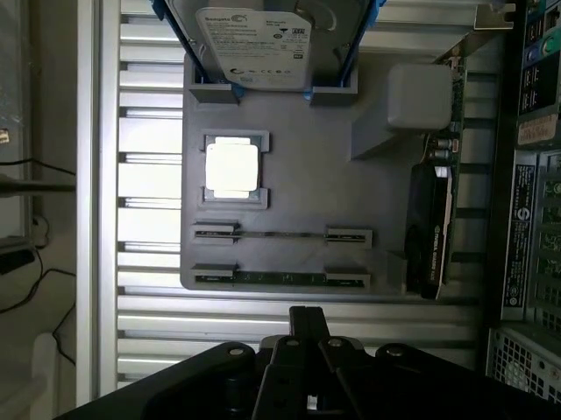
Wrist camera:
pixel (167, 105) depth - 0.301m
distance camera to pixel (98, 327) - 0.317m
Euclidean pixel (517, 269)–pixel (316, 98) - 0.218m
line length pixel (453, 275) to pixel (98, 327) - 0.327m
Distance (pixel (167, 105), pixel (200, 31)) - 0.121m
